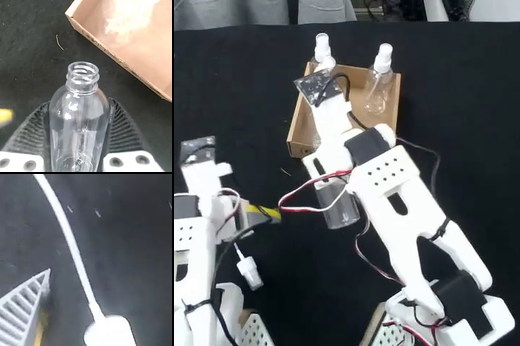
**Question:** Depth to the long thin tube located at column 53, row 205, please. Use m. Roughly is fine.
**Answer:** Approx. 0.15m

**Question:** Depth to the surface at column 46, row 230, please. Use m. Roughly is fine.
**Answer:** Approx. 0.16m

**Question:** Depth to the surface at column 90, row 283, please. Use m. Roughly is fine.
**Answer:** Approx. 0.17m

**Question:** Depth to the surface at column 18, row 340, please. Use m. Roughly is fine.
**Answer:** Approx. 0.10m

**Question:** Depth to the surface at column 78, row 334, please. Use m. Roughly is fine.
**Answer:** Approx. 0.18m

